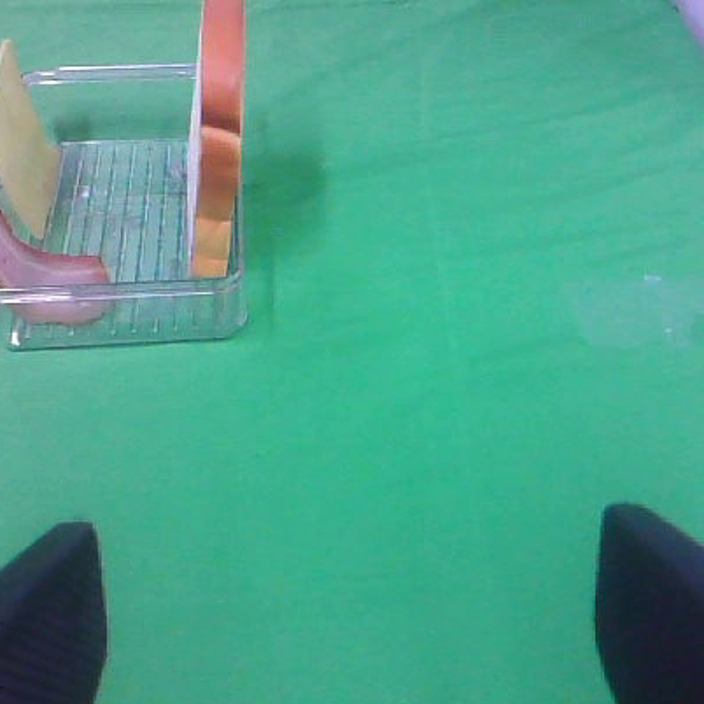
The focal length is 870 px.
how much further forward from the fingertips to the bacon strip at <11, 263>
Roughly is fine. Answer: About 34 cm along the axis.
how far is the bacon strip at <11, 263> off the gripper centerline, left or right? Roughly is fine. Answer: Something like 16 cm left.
gripper has to go left to reach the cheese slice at <27, 158>? Yes or no? Answer: yes
